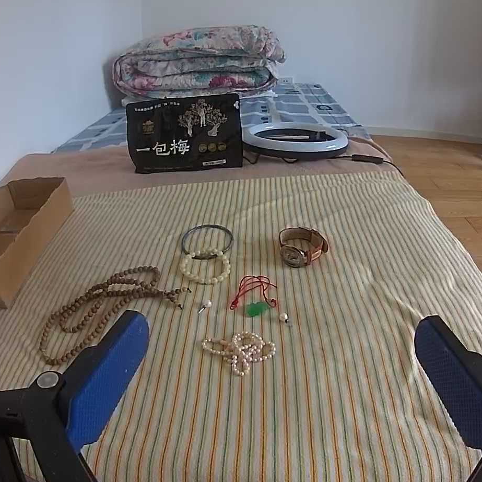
> Would someone who claims the striped towel at column 329, row 379 lies right of the image centre be mistaken?
no
> To push the striped towel at column 329, row 379 off the nearer of the photo's left and right edges, which side of it do I poke, right or left?
left
